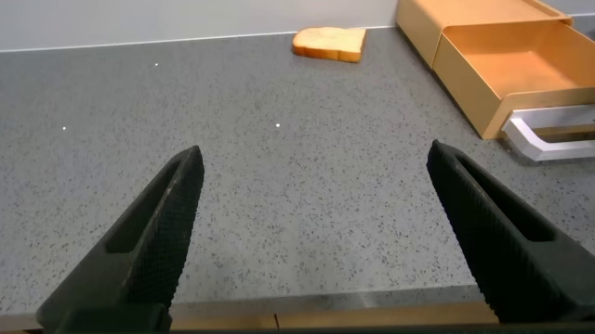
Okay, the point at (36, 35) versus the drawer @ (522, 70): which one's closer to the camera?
drawer @ (522, 70)
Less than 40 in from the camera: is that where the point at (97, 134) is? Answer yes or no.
yes
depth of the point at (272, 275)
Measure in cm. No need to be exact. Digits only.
27
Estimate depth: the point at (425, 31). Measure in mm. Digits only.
501
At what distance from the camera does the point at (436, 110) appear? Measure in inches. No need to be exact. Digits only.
17
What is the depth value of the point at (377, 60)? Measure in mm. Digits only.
537
